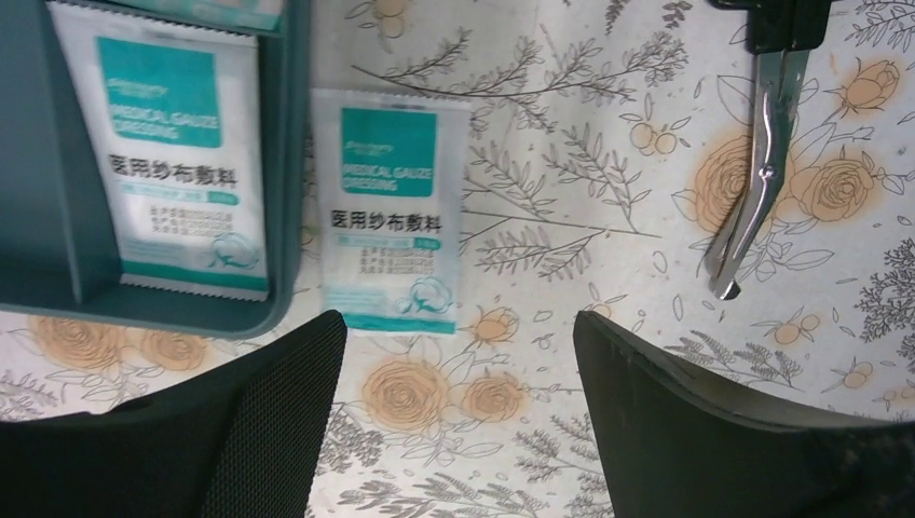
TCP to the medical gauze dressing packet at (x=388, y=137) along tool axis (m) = 0.068
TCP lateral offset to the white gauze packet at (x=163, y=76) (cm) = 9.8 to the left
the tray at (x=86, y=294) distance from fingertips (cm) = 14.3
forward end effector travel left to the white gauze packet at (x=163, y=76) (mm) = 64
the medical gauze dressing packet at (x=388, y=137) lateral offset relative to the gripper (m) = 0.027 to the left
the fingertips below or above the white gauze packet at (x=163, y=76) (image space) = below
